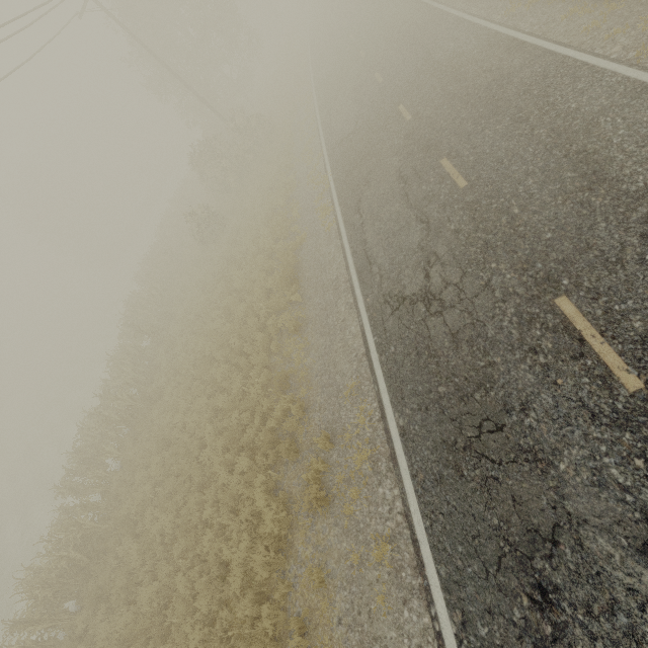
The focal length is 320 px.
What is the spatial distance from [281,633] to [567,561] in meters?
5.35

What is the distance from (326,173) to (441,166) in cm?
666

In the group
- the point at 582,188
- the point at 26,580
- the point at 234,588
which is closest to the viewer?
the point at 582,188

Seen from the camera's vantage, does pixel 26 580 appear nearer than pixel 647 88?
No

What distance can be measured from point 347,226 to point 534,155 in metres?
5.50

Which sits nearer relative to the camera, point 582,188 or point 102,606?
point 582,188

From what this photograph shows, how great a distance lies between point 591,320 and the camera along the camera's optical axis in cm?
500

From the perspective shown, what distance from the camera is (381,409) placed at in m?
6.96

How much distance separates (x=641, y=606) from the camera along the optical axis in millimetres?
3480

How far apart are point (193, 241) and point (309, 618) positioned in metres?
23.8

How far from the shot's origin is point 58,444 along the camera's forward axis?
24.7m

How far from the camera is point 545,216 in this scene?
6.34 m

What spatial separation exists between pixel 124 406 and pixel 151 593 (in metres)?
9.15

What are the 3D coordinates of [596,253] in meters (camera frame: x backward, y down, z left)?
(-5.41, -1.18, -4.56)

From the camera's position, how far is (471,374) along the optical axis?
5.87 metres

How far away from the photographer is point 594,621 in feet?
12.0

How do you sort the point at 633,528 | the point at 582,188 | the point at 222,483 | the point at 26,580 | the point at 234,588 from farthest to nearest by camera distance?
the point at 26,580
the point at 222,483
the point at 234,588
the point at 582,188
the point at 633,528

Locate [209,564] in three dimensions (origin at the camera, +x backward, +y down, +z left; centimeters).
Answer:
(-828, 615, 294)

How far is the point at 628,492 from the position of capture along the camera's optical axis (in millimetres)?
3924

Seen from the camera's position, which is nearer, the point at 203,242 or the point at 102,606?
the point at 102,606

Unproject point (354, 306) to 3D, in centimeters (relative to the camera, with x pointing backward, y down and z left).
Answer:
(-913, -50, -87)
